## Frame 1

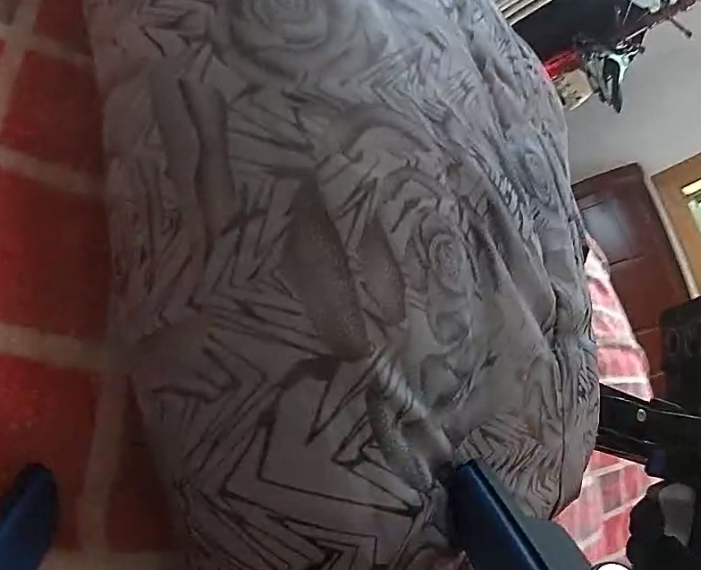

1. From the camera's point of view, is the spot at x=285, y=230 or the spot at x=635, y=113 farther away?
Of the spot at x=635, y=113 and the spot at x=285, y=230, the one sitting further away is the spot at x=635, y=113.
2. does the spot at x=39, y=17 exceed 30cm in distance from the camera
No.
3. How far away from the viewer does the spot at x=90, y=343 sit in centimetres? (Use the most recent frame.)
The spot at x=90, y=343 sits 9.6cm from the camera.
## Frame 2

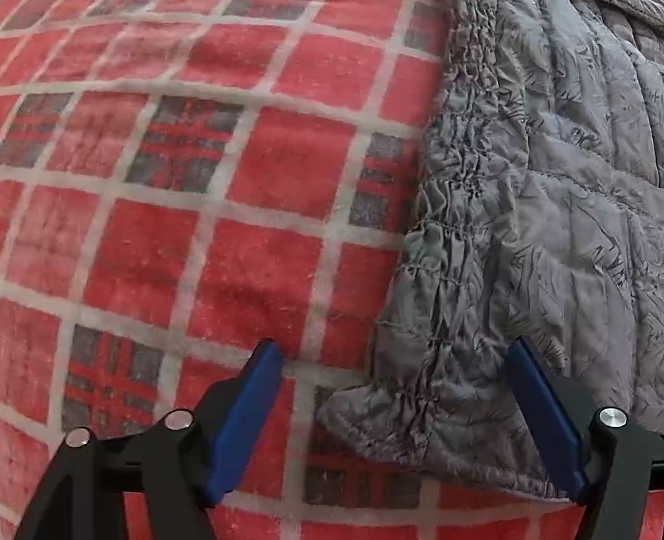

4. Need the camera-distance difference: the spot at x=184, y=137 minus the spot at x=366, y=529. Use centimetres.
In this image, the spot at x=184, y=137 is behind the spot at x=366, y=529 by roughly 2.9cm.
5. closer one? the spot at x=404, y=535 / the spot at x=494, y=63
Between the spot at x=404, y=535 and the spot at x=494, y=63, the one more in the foreground is the spot at x=404, y=535.
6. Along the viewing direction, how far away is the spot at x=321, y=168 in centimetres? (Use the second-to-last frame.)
The spot at x=321, y=168 lies at roughly 9.2cm from the camera.
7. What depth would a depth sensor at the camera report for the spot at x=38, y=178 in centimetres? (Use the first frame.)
Seen from the camera, the spot at x=38, y=178 lies at a depth of 9.8cm.
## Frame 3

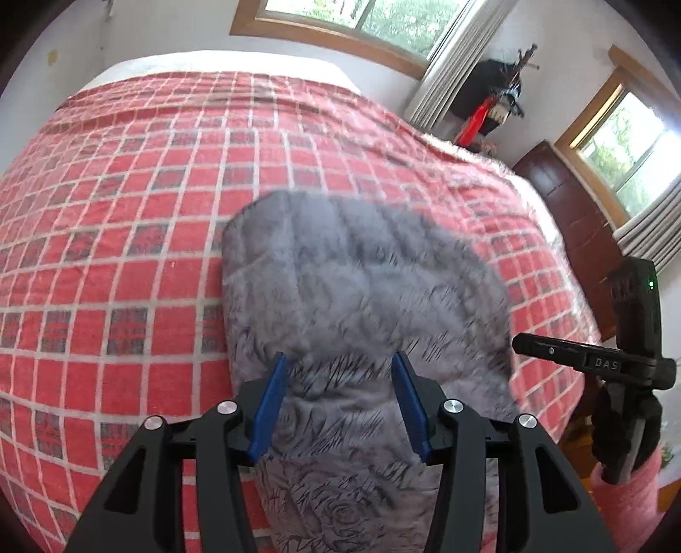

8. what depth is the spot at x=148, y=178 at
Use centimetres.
The spot at x=148, y=178 is at a depth of 25.5cm.
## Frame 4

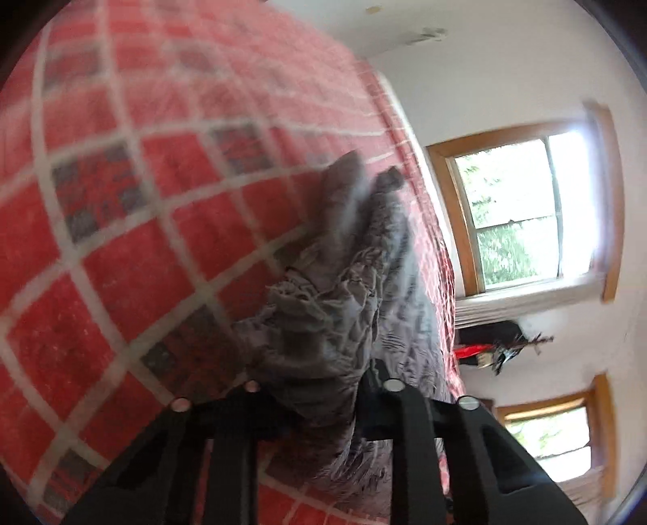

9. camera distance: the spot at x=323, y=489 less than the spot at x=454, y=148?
Yes.
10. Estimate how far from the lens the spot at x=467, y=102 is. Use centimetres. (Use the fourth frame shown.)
Measured from the camera, the spot at x=467, y=102 is 129.9cm away.
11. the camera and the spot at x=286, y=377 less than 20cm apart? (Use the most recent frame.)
Yes.
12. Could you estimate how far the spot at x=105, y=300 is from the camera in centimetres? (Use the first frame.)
The distance between the lens and the spot at x=105, y=300 is 10.2cm.
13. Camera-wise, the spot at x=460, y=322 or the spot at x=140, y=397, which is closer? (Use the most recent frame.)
Between the spot at x=460, y=322 and the spot at x=140, y=397, the one closer to the camera is the spot at x=140, y=397.
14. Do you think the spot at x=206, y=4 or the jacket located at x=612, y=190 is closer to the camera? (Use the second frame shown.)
Of the spot at x=206, y=4 and the jacket located at x=612, y=190, nearest the camera position is the jacket located at x=612, y=190.
